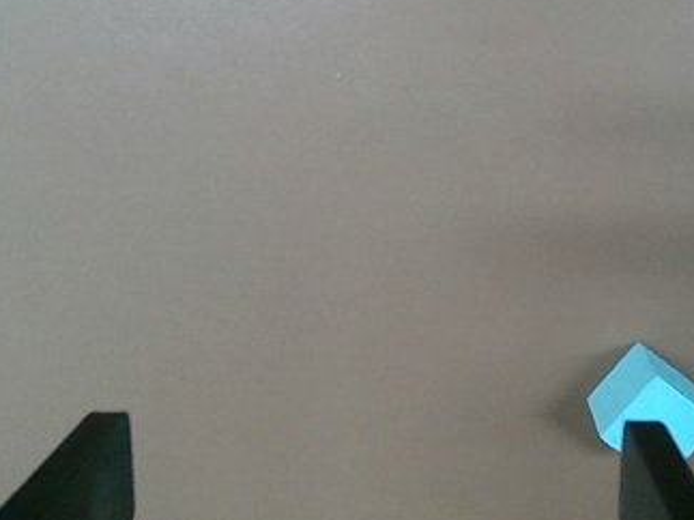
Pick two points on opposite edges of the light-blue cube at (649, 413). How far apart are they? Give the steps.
Physical size ≈ 7.6 cm
Edge pixels: (608, 377), (692, 450)
Size in pixels = √((692 - 608)² + (450 - 377)²) = 111 px
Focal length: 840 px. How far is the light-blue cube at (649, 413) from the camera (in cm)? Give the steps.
Distance = focal length × physical size / size in pixels = 840 × 7.6 / 111 = 57.5 cm
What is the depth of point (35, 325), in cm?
64.5
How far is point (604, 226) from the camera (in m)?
0.622
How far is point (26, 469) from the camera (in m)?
0.665
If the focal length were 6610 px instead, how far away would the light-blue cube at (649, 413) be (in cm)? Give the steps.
Distance = focal length × physical size / size in pixels = 6610 × 7.6 / 111 = 452.6 cm
